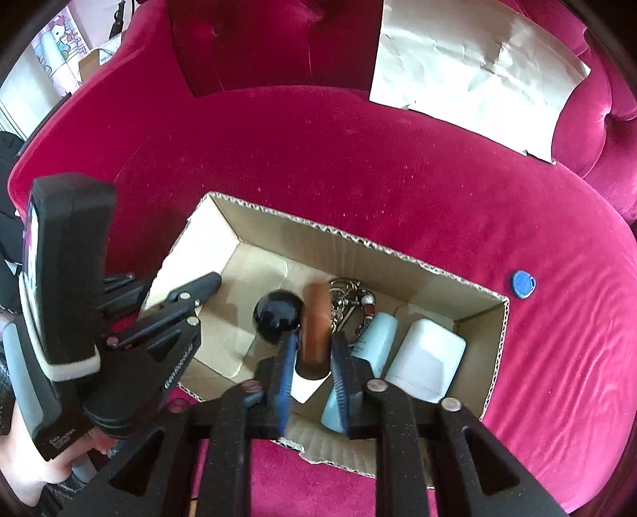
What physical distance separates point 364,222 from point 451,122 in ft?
0.716

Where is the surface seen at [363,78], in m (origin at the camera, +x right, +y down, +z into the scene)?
(0.074, -0.306, 0.281)

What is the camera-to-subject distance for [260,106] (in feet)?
0.949

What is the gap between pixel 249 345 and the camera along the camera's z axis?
180 millimetres

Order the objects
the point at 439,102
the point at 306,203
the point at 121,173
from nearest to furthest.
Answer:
the point at 306,203 → the point at 439,102 → the point at 121,173

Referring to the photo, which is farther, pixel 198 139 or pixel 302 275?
pixel 198 139

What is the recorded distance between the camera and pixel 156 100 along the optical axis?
299 mm

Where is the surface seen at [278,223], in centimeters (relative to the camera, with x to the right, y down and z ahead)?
(-2.3, -3.3, 14.9)

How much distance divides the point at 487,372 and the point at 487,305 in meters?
0.043

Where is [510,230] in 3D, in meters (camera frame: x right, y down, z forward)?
(0.204, -0.047, 0.190)

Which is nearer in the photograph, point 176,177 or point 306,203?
point 306,203

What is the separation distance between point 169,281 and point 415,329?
0.170 metres

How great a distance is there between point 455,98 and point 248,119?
29.6cm

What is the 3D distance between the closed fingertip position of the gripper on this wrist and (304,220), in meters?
0.068

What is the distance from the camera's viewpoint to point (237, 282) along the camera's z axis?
0.649 feet

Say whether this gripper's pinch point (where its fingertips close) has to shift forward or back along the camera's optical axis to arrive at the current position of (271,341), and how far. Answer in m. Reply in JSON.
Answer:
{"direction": "forward", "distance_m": 0.019}

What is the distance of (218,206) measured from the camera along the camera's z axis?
163mm

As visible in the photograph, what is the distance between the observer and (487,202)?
0.664 feet

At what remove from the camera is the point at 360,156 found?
23.3 cm

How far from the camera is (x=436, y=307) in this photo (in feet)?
0.535

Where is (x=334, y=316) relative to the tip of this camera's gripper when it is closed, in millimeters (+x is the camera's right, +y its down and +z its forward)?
(12, -7, 46)

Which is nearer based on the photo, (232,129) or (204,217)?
(204,217)

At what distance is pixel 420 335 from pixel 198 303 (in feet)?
0.511

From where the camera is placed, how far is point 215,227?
17.2 cm

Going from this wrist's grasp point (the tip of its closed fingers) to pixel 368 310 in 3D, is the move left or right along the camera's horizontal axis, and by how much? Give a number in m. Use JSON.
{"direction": "right", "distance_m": 0.036}

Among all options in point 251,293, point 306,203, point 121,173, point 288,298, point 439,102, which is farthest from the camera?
point 121,173

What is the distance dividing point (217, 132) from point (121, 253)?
0.206 meters
